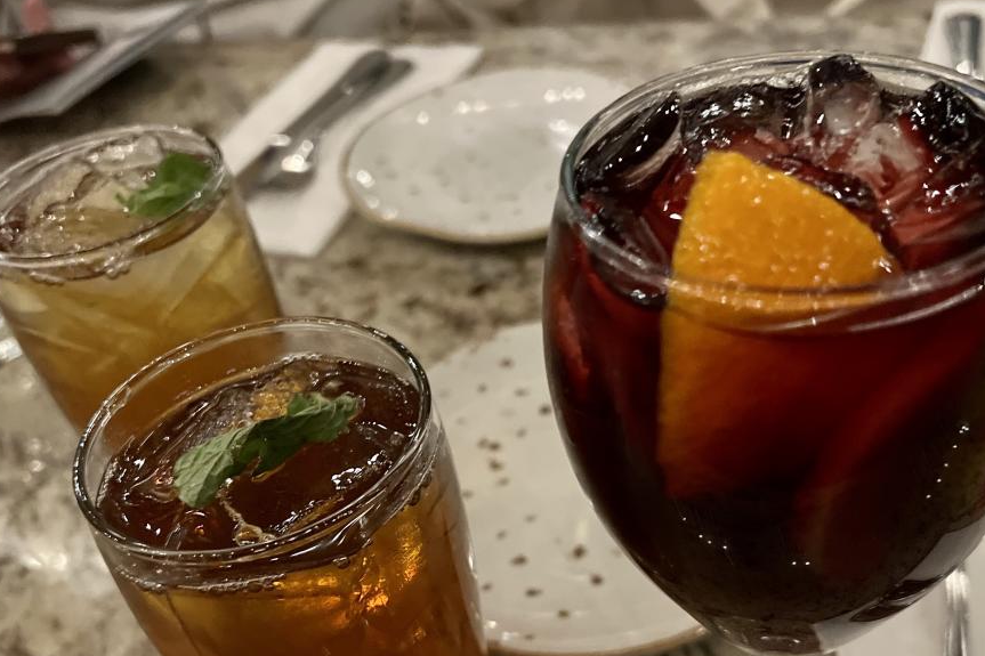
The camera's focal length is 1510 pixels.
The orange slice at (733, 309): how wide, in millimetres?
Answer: 37 mm.
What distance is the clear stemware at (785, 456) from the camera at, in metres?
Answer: 0.279 m.
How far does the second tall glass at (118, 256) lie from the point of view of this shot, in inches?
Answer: 16.2 in.
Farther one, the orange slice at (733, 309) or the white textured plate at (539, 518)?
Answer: The white textured plate.
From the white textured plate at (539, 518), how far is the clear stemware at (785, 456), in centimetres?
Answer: 18.0 cm.
